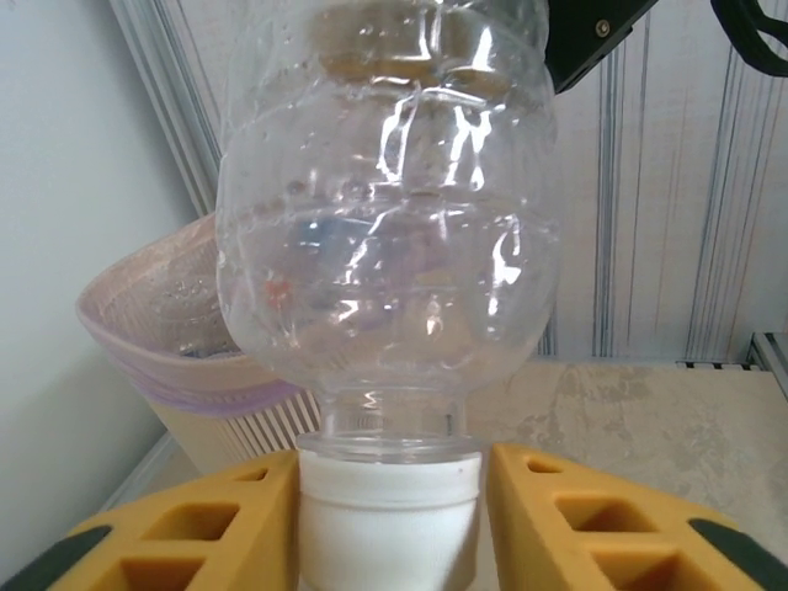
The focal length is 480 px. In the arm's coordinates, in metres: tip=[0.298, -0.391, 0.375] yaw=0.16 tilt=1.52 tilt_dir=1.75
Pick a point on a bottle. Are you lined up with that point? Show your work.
Bottle: at (387, 228)
Spot straight below the gripper: (393, 467)
Offset right in the picture ~ 0.009 m
Offset up in the picture ~ 0.010 m
Picture right, in the arm's axes = (cos(yaw), sin(yaw)) = (cos(0.16), sin(0.16)) = (0.987, 0.159)
Picture up, in the arm's axes = (-sin(yaw), cos(yaw)) = (-0.159, 0.987)
Move = offset right * picture right + offset up * picture up = 0.009 * (0.987, 0.159) + 0.010 * (-0.159, 0.987) = (0.007, 0.011) m
Target = tip + move = (0.298, -0.391) + (0.007, 0.011) = (0.305, -0.380) m
Distance to move = sqrt(0.007**2 + 0.011**2) = 0.013 m
Lined up (within 0.02 m)? 0.013 < 0.02, so yes
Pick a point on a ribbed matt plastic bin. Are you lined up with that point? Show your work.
Ribbed matt plastic bin: at (152, 310)
Spot straight below the gripper: (393, 467)
Offset right in the picture ~ -0.228 m
Offset up in the picture ~ 0.279 m
Picture right, in the arm's axes = (cos(yaw), sin(yaw)) = (cos(0.16), sin(0.16)) = (0.987, 0.159)
Picture up, in the arm's axes = (-sin(yaw), cos(yaw)) = (-0.159, 0.987)
Move = offset right * picture right + offset up * picture up = -0.228 * (0.987, 0.159) + 0.279 * (-0.159, 0.987) = (-0.269, 0.239) m
Target = tip + move = (0.298, -0.391) + (-0.269, 0.239) = (0.029, -0.152) m
Distance to move = sqrt((-0.269)**2 + 0.239**2) = 0.360 m
Lined up (within 0.02 m)? 0.360 >= 0.02, so no
